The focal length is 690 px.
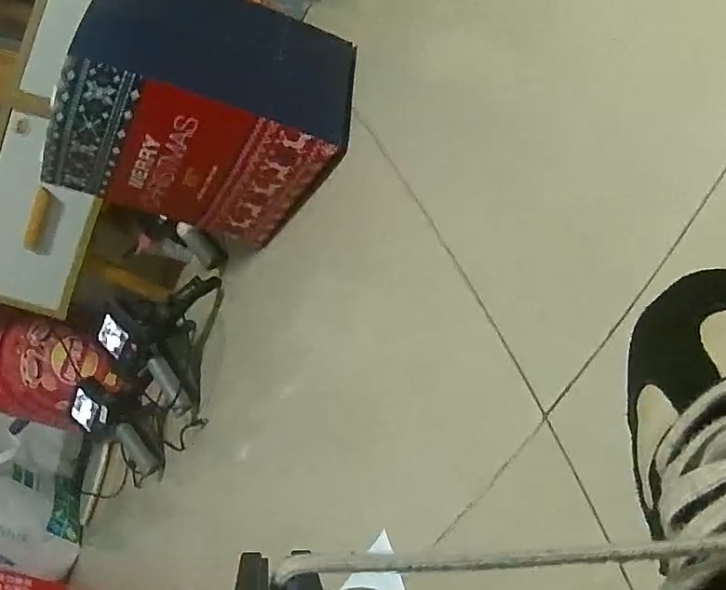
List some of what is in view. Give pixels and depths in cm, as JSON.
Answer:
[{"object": "tiled floor", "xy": [557, 96], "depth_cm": 41.1}]

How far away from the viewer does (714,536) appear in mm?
143

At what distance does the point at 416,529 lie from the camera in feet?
1.288

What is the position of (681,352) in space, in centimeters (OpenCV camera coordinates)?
(10.9, 1.6, 21.7)

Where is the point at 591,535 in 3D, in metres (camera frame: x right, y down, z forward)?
(0.103, 0.101, 0.278)

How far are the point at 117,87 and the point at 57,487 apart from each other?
1362 millimetres

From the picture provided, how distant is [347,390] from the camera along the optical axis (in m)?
0.538

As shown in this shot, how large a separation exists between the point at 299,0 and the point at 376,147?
22.16 inches

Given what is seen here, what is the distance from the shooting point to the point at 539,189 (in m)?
0.401

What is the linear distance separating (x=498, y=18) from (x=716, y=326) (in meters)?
0.374

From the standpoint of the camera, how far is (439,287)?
46.7cm

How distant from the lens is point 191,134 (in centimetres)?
68.5

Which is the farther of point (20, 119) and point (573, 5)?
point (20, 119)

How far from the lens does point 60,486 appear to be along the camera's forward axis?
1.651m

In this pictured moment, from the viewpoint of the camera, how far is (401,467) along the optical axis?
0.432 meters

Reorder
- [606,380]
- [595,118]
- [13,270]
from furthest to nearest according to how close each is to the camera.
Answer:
[13,270], [595,118], [606,380]

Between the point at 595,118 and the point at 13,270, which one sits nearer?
the point at 595,118

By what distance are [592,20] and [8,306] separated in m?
1.263
